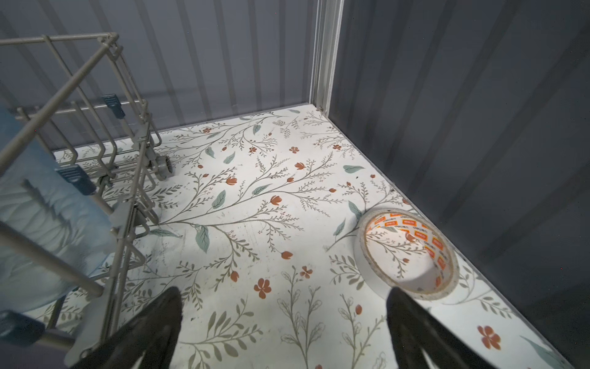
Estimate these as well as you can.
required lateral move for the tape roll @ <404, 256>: right
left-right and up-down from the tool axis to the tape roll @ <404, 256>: 5 inches right; 3 inches down
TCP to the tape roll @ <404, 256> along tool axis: 4 inches
